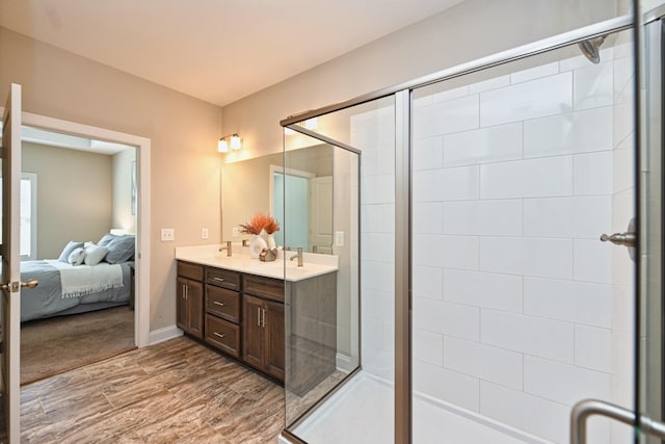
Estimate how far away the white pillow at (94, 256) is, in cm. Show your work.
Endpoints: (84, 252), (107, 252)
True span ≈ 32.2 cm
Apparent span = 107 − 84 = 23 px
Focal length ≈ 290 px
Distance from the camera = focal length × true span ÷ apparent span = 290 × 32.2 ÷ 23 = 406.0 cm
